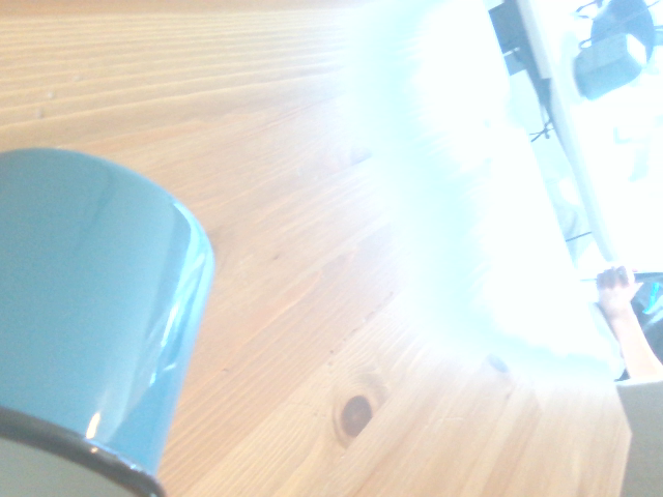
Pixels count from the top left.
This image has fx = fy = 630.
1. Quick one: depth of the mug at pixel (87, 312) in cm? Format: JSON
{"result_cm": 14.5}
